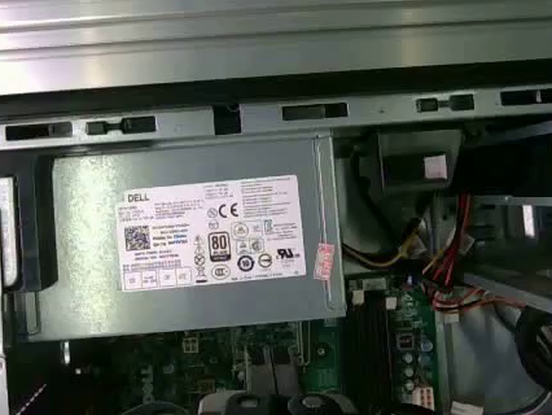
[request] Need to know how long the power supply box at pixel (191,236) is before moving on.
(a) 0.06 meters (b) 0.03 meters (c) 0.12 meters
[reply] (c)
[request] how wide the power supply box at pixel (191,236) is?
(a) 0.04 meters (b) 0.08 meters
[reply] (b)
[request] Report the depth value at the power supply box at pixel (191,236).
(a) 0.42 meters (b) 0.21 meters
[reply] (b)
